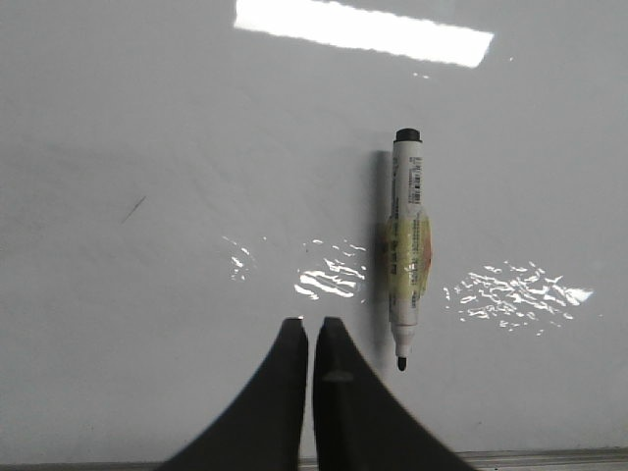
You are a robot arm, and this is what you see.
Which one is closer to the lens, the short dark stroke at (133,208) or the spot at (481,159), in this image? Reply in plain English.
When the short dark stroke at (133,208) and the spot at (481,159) are compared by distance to the camera, the closer is the short dark stroke at (133,208).
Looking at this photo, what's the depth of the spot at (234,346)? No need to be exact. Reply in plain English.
The distance from the camera to the spot at (234,346) is 27 centimetres.
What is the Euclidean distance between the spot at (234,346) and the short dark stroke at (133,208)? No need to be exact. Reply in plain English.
The short dark stroke at (133,208) lies at a distance from the spot at (234,346) of about 9 centimetres.
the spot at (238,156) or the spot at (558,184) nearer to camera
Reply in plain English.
Of the spot at (238,156) and the spot at (558,184), the one in front from the camera's view is the spot at (238,156).
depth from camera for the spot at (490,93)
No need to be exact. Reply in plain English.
Seen from the camera, the spot at (490,93) lies at a depth of 30 centimetres.
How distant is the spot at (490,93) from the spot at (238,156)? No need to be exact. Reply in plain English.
Straight-line distance, the spot at (238,156) to the spot at (490,93): 16 centimetres.
